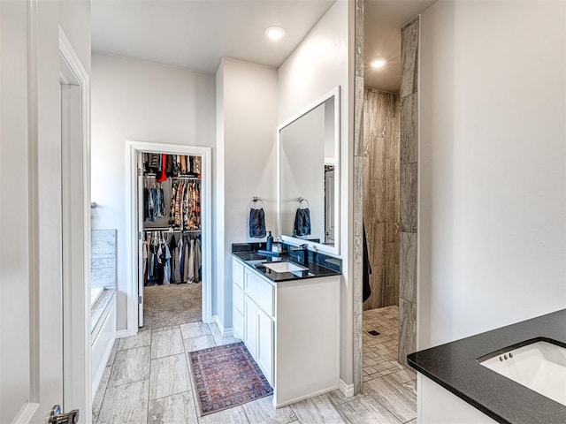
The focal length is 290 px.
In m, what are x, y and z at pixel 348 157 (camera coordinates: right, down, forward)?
(0.47, -0.39, 2.09)

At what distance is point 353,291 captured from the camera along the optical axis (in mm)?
2115

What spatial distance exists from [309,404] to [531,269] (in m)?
1.59

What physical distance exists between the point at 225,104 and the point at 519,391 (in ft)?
9.89

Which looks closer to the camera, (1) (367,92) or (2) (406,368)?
(2) (406,368)

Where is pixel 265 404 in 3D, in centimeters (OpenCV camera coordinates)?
(-12, 131, 201)

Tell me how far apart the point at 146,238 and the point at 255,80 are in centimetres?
317

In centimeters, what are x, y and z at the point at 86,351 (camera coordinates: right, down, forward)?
(-102, 72, 153)

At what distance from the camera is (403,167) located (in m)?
2.43

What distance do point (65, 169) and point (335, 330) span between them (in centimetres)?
195

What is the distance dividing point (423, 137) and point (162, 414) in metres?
2.67

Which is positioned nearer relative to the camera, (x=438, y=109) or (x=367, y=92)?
(x=438, y=109)

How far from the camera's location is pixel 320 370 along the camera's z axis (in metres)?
2.10

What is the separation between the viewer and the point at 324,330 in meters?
2.12

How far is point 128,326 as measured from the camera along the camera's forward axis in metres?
3.06

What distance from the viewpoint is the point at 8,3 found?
52cm

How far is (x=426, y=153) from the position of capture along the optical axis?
7.34ft

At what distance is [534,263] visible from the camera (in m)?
1.56

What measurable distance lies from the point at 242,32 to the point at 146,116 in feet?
4.46

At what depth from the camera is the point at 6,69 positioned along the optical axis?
51cm

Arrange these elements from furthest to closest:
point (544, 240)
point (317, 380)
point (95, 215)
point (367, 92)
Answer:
point (367, 92), point (95, 215), point (317, 380), point (544, 240)

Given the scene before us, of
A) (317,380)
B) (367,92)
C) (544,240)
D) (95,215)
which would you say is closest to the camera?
(544,240)

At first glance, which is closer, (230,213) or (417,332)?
(417,332)
